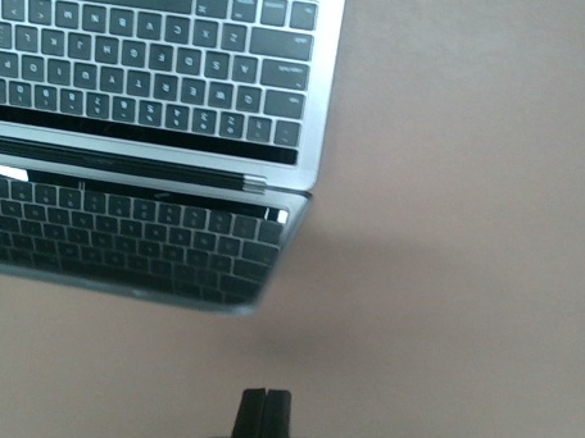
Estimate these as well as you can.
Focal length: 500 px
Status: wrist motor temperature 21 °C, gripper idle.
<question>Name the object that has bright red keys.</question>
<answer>No red keys; the laptop's keys are black.</answer>
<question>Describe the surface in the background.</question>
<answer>A plain, light brownish surface.</answer>
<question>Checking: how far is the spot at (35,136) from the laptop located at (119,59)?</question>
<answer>0.083 m</answer>
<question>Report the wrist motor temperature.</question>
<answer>The wrist motor temperature is 21 °C.</answer>
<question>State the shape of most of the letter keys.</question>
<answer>Square with rounded corners.</answer>
